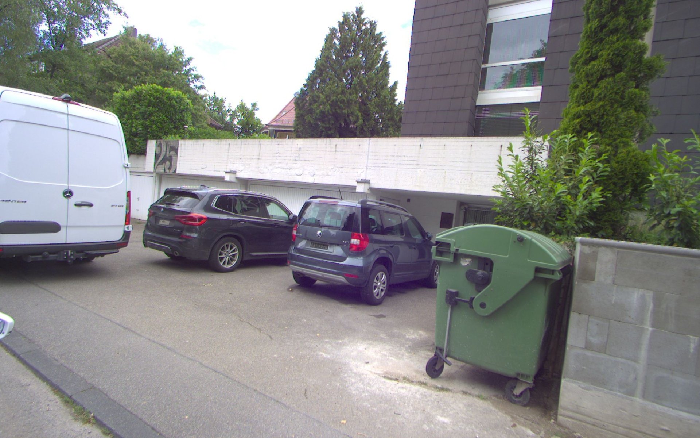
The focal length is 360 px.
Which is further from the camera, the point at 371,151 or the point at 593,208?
the point at 371,151

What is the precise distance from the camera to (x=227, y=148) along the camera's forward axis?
42.4 feet

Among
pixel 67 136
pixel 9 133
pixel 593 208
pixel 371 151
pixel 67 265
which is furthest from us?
pixel 371 151

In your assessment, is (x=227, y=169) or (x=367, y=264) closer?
(x=367, y=264)

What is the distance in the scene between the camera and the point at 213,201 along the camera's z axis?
704cm

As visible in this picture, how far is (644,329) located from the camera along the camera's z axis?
101 inches

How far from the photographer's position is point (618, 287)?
264 centimetres

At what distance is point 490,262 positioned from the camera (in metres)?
3.05

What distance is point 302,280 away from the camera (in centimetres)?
665

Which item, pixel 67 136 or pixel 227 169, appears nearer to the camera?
pixel 67 136

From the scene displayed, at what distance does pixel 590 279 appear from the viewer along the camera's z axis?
270 centimetres

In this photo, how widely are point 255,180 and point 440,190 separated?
271 inches

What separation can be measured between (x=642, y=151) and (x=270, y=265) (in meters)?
7.36

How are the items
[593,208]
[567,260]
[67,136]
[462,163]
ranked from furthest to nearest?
[462,163]
[67,136]
[593,208]
[567,260]

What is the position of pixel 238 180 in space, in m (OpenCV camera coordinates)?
(-4.02, -1.65, 12.80)

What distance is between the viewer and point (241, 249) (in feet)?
24.8

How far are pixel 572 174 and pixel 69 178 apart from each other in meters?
7.01

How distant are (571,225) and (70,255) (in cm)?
672

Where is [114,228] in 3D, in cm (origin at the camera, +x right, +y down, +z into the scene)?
(-389, -1, 589)

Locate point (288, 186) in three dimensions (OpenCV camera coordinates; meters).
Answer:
(-2.13, -1.38, 12.19)

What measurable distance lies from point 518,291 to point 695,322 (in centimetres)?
108

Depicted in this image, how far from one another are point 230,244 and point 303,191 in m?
4.90

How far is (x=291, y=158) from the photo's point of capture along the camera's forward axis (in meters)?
11.4
